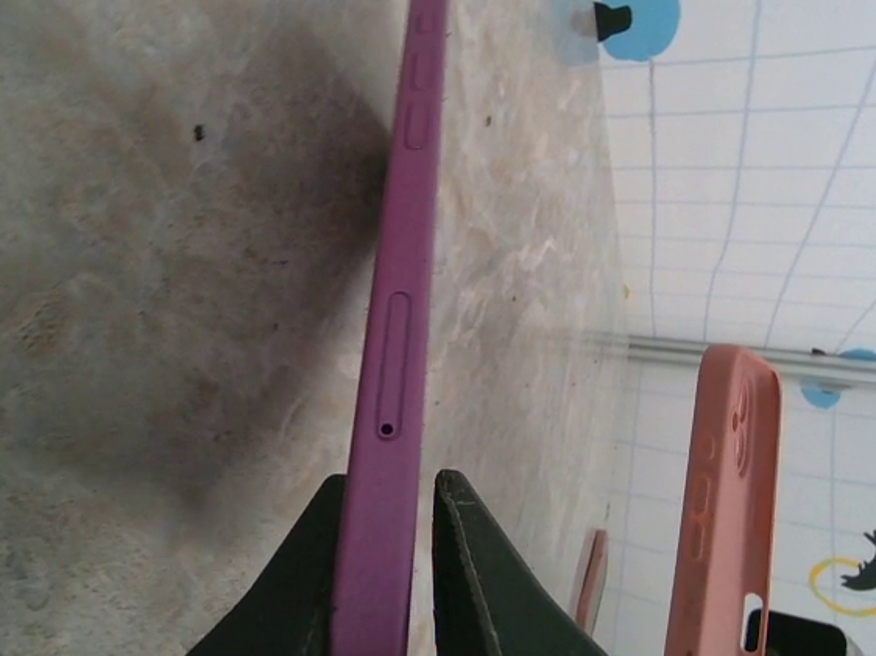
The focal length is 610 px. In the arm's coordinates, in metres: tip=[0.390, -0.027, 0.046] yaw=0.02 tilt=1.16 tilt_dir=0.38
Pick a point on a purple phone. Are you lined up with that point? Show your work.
Purple phone: pixel (398, 309)
Spot straight below the gripper: (204, 463)
Error right in the image ≈ -0.007 m (as if seen from straight overhead; perspective puts the point's pixel right of the landing spot)
Error up in the image ≈ 0.033 m
Image right, in the arm's axes = (cos(yaw), sin(yaw)) = (cos(0.02), sin(0.02)) = (1.000, 0.020)
Image up, in the arm's axes = (-sin(yaw), cos(yaw)) = (-0.020, 1.000)
Move = error right * image right + error up * image up = -0.007 * (1.000, 0.020) + 0.033 * (-0.020, 1.000) = (-0.008, 0.033) m
Goal = tip + move = (0.390, -0.027) + (-0.008, 0.033) = (0.382, 0.006) m
Distance to move = sqrt((-0.008)^2 + 0.033^2) = 0.034 m
Lined up (within 0.02 m)? 0.034 >= 0.02, so no
